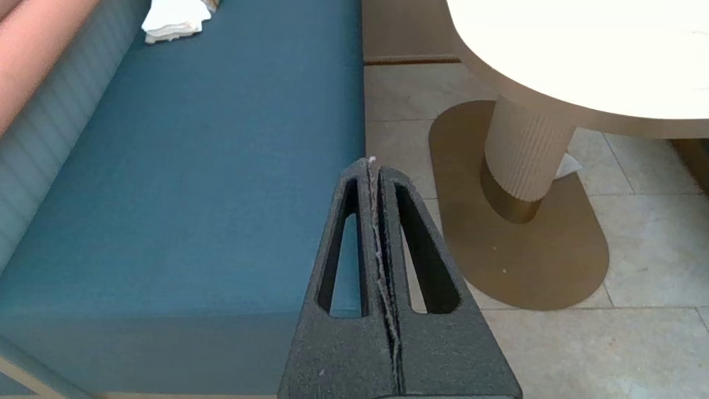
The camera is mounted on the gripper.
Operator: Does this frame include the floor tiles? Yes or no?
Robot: Yes.
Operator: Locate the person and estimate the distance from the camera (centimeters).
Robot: Not found.
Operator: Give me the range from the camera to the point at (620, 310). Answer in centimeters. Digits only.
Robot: 108.4
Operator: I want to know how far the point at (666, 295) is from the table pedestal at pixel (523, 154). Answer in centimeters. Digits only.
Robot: 46.5
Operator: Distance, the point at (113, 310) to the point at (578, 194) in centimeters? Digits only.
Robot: 115.2
